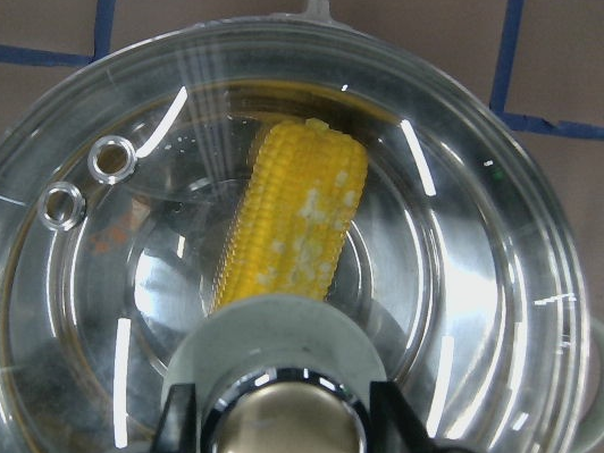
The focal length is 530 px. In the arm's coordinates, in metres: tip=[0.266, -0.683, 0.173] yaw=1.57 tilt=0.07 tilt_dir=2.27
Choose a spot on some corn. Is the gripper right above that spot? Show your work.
Corn: at (302, 196)
Spot straight below the gripper: (281, 410)
Gap right in the image ≈ 0.019 m
Gap up in the image ≈ 0.063 m
Image right, in the arm's axes = (cos(yaw), sin(yaw)) = (cos(1.57), sin(1.57)) = (0.001, 1.000)
Image up, in the arm's axes = (-sin(yaw), cos(yaw)) = (-1.000, 0.001)
Move = gap right · image right + gap up · image up = 0.019 · (0.001, 1.000) + 0.063 · (-1.000, 0.001) = (-0.063, 0.019) m
Target = tip + move = (0.266, -0.683) + (-0.063, 0.019) = (0.203, -0.664) m
Length of the move = √((-0.063)² + 0.019²) = 0.066 m
Lined up (within 0.02 m)? 0.066 ≥ 0.02, so no
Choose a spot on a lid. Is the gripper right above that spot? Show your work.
Lid: at (77, 254)
Spot straight below the gripper: (281, 410)
Gap right in the image ≈ -0.082 m
Gap up in the image ≈ 0.038 m
Image right, in the arm's axes = (cos(yaw), sin(yaw)) = (cos(1.57), sin(1.57)) = (0.001, 1.000)
Image up, in the arm's axes = (-sin(yaw), cos(yaw)) = (-1.000, 0.001)
Move = gap right · image right + gap up · image up = -0.082 · (0.001, 1.000) + 0.038 · (-1.000, 0.001) = (-0.038, -0.082) m
Target = tip + move = (0.266, -0.683) + (-0.038, -0.082) = (0.228, -0.765) m
Length of the move = √((-0.038)² + (-0.082)²) = 0.090 m
Lined up (within 0.02 m)? 0.090 ≥ 0.02, so no
